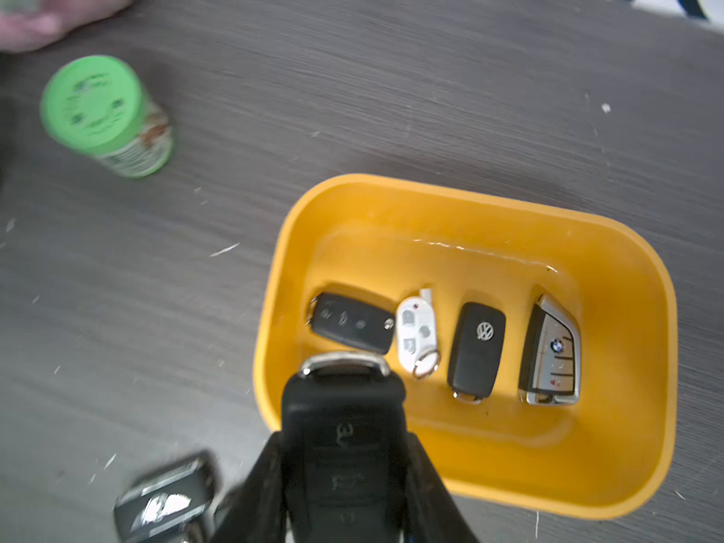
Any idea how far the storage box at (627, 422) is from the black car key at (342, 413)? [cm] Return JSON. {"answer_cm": 22.1}
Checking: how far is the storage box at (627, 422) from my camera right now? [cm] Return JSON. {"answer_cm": 19.8}
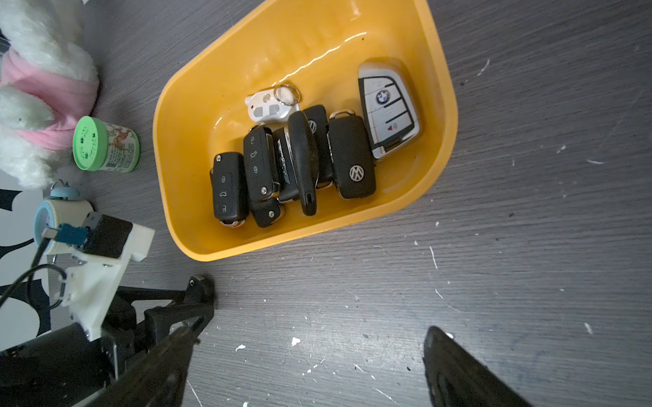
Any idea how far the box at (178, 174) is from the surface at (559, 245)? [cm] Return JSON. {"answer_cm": 31.7}
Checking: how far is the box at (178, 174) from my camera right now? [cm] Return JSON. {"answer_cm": 23.3}
